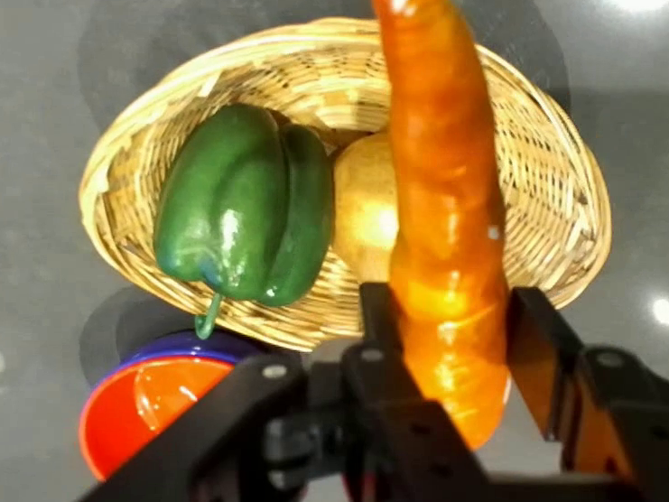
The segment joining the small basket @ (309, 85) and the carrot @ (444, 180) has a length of 7 inches.
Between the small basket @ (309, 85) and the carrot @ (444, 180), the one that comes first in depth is the carrot.
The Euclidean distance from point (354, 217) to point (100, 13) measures 6 inches.
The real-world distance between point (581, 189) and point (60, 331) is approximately 13 inches.
